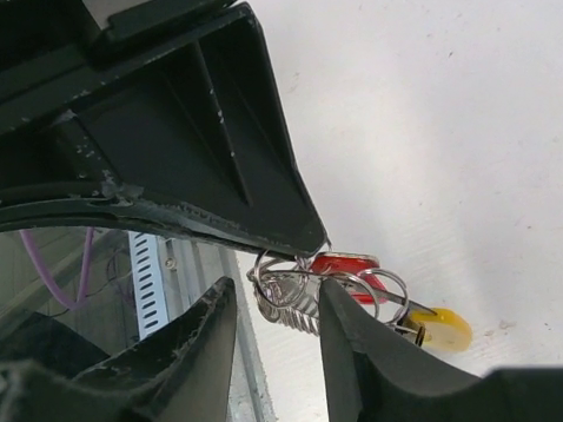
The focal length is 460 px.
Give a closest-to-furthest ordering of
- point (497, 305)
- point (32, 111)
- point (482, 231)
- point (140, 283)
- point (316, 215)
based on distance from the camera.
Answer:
point (32, 111)
point (316, 215)
point (497, 305)
point (482, 231)
point (140, 283)

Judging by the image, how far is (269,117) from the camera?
0.468ft

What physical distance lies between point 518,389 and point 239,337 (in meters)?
0.413

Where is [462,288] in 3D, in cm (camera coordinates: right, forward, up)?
(14.6, 36.6, -6.2)

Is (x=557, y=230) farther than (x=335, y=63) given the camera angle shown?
No

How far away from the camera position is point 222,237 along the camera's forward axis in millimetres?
141

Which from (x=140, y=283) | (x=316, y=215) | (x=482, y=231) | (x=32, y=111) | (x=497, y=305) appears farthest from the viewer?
(x=140, y=283)

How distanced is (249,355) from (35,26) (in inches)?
14.48

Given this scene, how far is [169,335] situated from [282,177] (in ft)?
0.230

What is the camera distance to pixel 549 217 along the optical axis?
361 mm

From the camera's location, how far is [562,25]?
42.2 cm

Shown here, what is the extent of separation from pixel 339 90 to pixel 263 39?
1.234ft

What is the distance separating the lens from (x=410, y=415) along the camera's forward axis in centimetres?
4.4

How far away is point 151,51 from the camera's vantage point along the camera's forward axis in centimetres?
10.4

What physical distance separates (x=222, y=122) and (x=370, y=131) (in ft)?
1.159

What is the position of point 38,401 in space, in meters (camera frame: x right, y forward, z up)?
(-0.018, 0.033, -0.014)

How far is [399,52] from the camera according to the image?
481mm

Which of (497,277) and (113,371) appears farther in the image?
(497,277)

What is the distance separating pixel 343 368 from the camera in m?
0.091

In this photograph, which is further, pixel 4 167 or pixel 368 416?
pixel 4 167

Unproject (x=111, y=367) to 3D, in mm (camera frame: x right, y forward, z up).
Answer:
(-28, 75, -26)

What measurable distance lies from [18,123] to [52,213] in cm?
2.4

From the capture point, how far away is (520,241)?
36.3 centimetres
